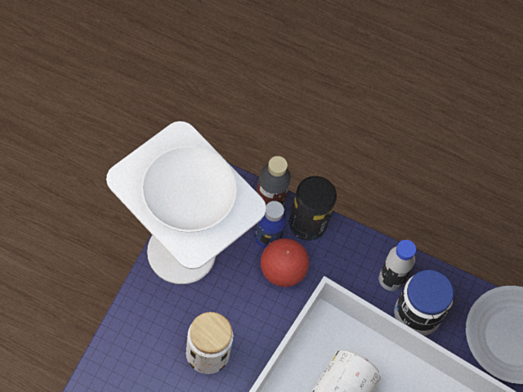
i need the depth for the jar at 425,301
Looking through the camera, the jar at 425,301 is about 1.99 m away.
Tell me the depth offset from pixel 508,346 to pixel 229,115.
Compared with pixel 508,346, pixel 229,115 is farther from the lens by 1.00 m.
does the bowl at 189,189 sit further than 3 m away from the lens
No.
What is the distance between the camera and the bottle at 274,181?
The z-distance from the camera to the bottle at 274,181 is 2.05 m.
For this image, is pixel 76,42 less than 2 m away from the camera?
No.
Straight-line distance, the bowl at 189,189 to the jar at 425,301?
Between the bowl at 189,189 and the jar at 425,301, the distance is 0.42 m.
